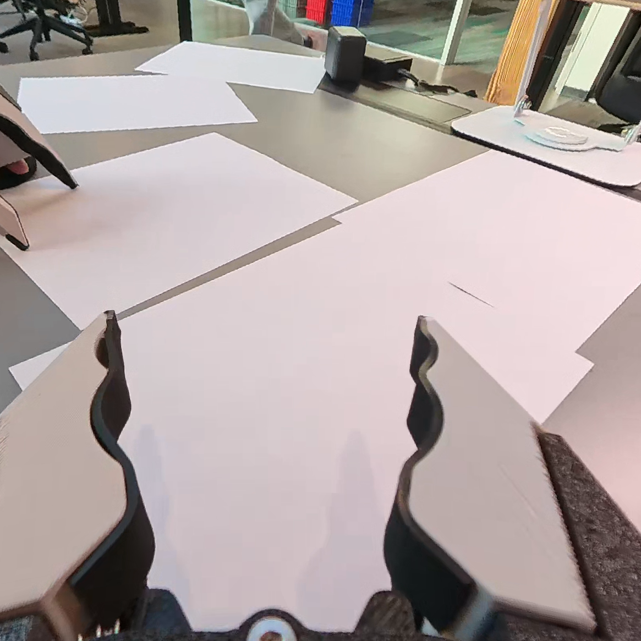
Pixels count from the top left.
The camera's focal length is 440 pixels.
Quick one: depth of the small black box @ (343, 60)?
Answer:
72.0 centimetres
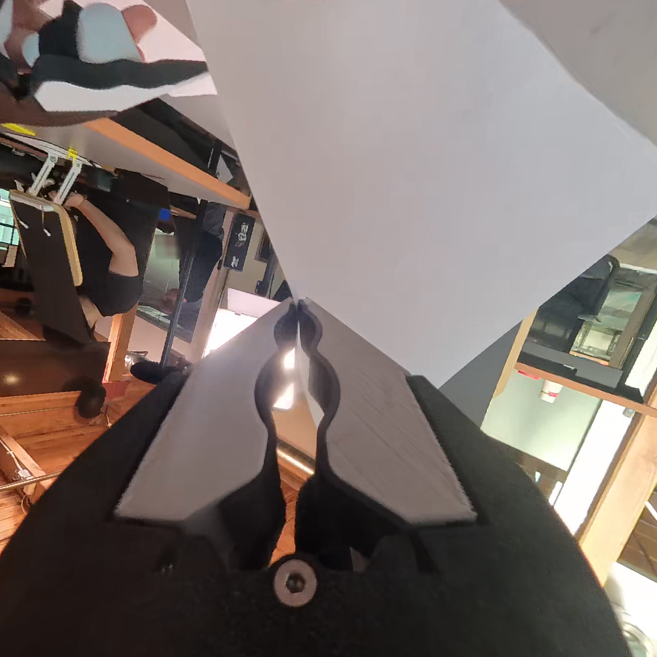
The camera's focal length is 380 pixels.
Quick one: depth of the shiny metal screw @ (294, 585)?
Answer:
5.0 centimetres
